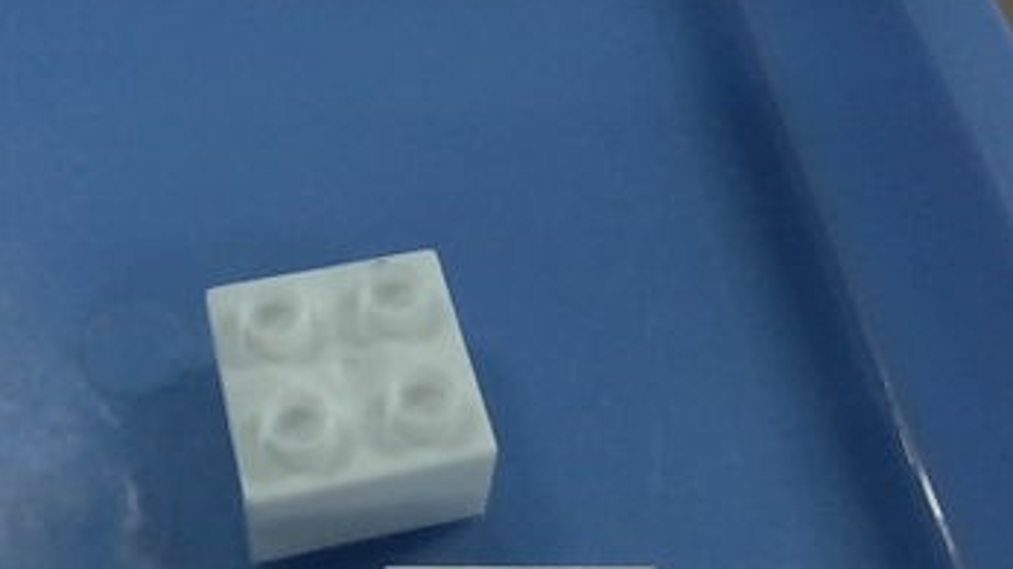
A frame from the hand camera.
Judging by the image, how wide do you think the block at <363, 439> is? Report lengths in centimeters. 3 centimeters
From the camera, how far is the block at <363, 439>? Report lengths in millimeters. 169 millimeters
